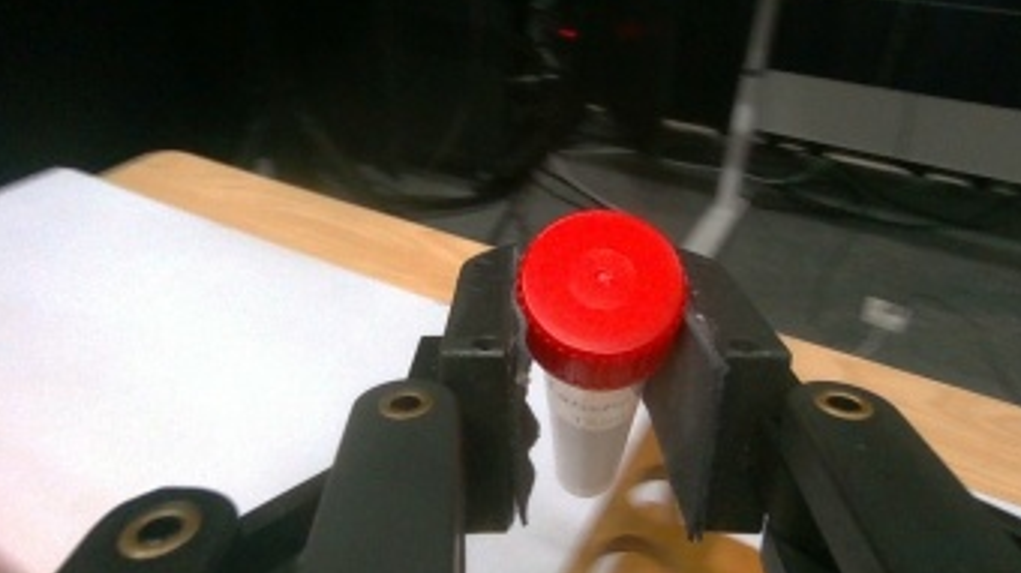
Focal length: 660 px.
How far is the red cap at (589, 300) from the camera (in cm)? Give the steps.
True size ≈ 1.8 cm
Edges: (521, 300), (683, 300)
Size in pixels = 683 - 521 = 162 px
Distance = focal length × true size / size in pixels = 660 × 1.8 / 162 = 7.3 cm
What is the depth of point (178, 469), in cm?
31.0
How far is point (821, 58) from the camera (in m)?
1.685
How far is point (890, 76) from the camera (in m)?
1.649
